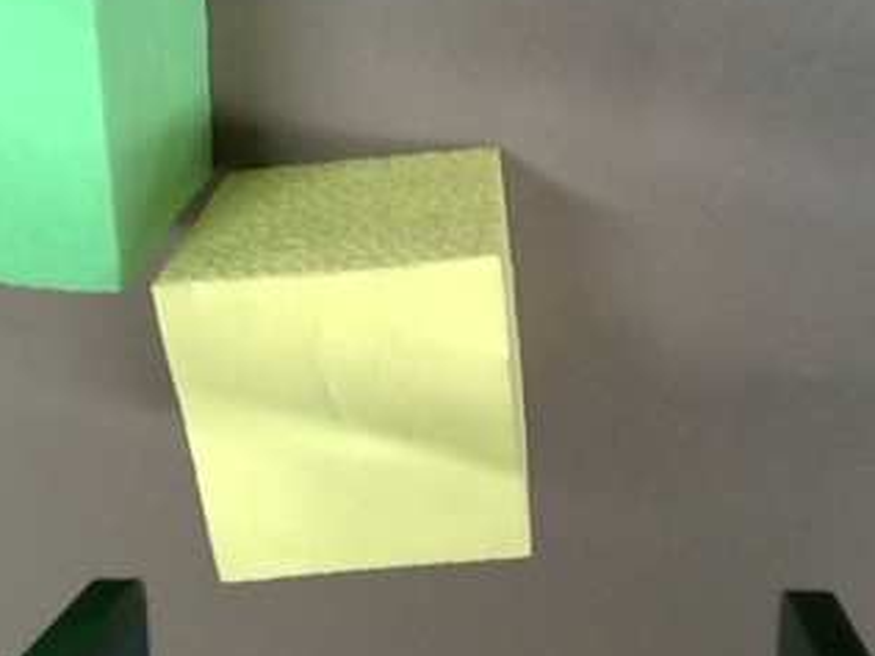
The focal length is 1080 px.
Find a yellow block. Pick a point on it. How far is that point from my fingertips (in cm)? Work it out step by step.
Where the fingertips would meet: at (464, 644), depth ≈ 16.4 cm
Yellow block: at (336, 311), depth ≈ 18.3 cm
Forward = object depth - fingertip depth = 18.3 - 16.4 = 1.9 cm
Right of the fingertips ≈ -2.3 cm
Down from the fingertips ≈ -5.0 cm
Total distance = √(forward² + right² + down²) = √(1.9² + (-2.3)² + (-5.0)²) = 5.8 cm
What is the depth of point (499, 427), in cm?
19.3
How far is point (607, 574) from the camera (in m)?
0.282
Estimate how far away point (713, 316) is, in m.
0.252
